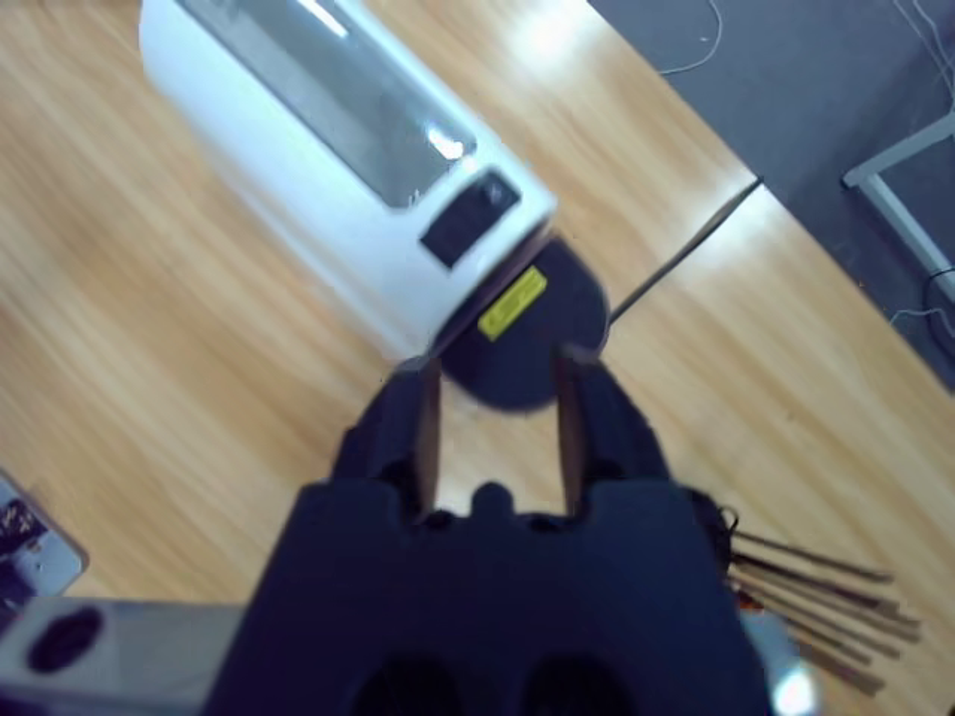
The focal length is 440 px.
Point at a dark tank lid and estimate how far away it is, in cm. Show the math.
Location: (523, 319)
Edges: (476, 398), (593, 276)
Apparent size = √((593 - 476)² + (398 - 276)²) = 169 px
Real size ≈ 9.7 cm
Distance = focal length × real size / apparent size = 440 × 9.7 / 169 = 25.3 cm
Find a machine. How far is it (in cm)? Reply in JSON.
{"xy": [329, 149], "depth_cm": 18.8}
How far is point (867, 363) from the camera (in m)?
0.485
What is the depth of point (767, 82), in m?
1.449
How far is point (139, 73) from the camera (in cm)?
38.1
